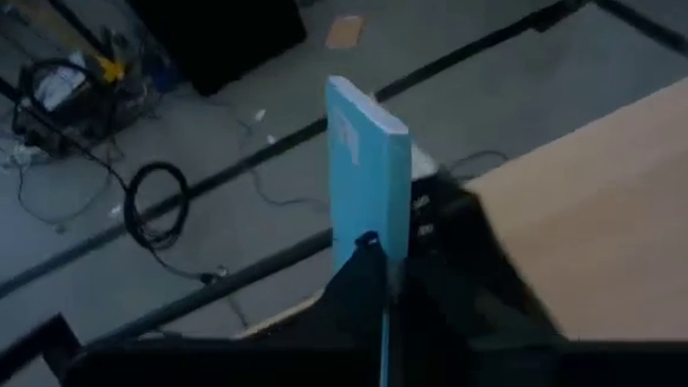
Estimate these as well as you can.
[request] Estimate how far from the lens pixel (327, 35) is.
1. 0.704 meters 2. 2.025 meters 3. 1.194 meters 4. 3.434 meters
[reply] 2.
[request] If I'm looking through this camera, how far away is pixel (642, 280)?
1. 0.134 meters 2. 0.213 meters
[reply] 2.
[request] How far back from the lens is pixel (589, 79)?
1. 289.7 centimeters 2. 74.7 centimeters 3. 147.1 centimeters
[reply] 3.
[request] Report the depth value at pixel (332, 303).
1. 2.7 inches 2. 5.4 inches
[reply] 1.
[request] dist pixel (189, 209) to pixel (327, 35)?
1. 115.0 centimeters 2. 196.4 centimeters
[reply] 1.
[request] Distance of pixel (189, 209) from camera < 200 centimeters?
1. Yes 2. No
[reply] 1.
